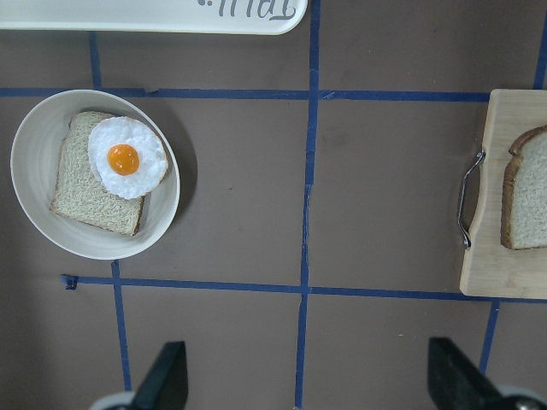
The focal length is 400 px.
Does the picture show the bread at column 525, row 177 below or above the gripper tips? above
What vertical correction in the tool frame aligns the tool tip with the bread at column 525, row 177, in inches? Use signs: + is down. -2.3
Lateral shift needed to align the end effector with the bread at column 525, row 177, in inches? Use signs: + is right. 9.8
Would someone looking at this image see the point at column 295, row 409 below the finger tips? yes
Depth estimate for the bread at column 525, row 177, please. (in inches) 16.4
